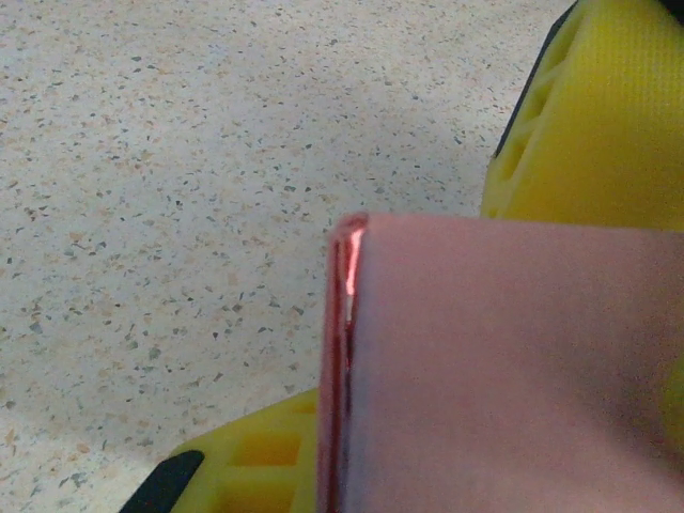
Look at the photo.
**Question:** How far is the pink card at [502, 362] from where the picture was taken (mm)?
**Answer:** 48mm

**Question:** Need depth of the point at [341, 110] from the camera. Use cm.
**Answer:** 21.2cm

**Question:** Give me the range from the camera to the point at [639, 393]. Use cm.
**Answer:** 4.8cm

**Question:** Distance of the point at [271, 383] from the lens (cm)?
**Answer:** 13.1cm

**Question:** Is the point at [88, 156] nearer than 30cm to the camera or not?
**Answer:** yes

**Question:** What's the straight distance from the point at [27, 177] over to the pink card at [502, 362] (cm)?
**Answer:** 17.6cm

